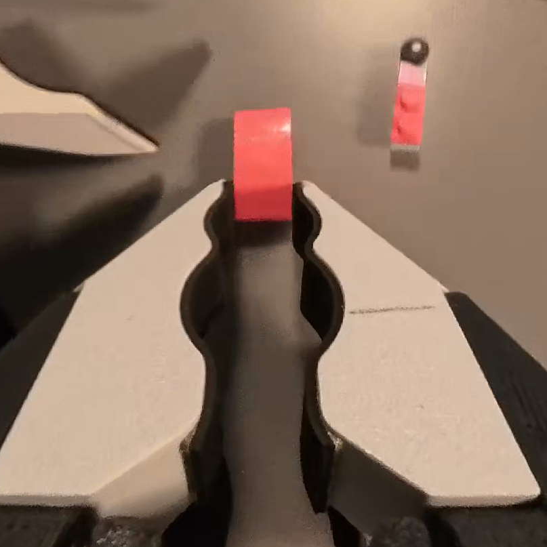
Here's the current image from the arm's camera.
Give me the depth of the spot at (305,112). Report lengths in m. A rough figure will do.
Maybe 0.16 m.

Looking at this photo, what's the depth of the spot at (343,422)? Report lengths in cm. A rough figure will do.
Depth: 7 cm.

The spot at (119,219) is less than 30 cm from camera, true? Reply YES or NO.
YES

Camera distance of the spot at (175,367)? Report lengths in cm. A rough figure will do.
8 cm.

